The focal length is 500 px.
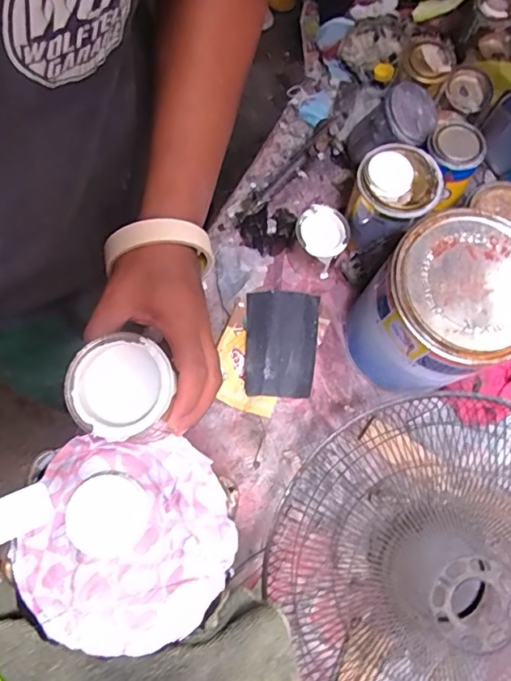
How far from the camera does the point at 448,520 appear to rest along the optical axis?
2.003 feet

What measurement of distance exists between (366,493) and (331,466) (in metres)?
0.054

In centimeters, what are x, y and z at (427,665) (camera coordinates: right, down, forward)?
(20.2, 38.0, 57.5)

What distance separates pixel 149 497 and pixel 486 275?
1.241 feet

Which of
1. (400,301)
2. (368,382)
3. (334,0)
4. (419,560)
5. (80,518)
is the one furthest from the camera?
(334,0)

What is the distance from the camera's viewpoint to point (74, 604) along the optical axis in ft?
1.175

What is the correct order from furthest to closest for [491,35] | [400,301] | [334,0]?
[334,0]
[491,35]
[400,301]

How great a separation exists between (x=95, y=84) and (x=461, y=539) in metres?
0.606

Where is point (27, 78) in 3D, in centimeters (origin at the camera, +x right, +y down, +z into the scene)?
(-12.4, -14.2, 27.6)

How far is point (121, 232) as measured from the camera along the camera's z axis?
15.16 inches

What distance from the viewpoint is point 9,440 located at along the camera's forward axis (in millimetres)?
1316

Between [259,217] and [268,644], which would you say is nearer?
[268,644]

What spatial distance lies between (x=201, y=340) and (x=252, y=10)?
0.259 metres

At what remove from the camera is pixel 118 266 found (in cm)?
37.6

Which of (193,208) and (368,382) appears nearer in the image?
(193,208)

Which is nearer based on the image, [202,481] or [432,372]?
[202,481]

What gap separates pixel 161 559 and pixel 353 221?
1.622ft

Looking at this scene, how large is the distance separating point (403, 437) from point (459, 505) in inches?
4.12

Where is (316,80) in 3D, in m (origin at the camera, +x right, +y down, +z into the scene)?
(0.097, -0.416, 0.810)

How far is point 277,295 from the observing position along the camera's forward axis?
25.91 inches

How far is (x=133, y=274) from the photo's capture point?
37.2cm

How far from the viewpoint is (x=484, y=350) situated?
475mm

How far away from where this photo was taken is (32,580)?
364 mm
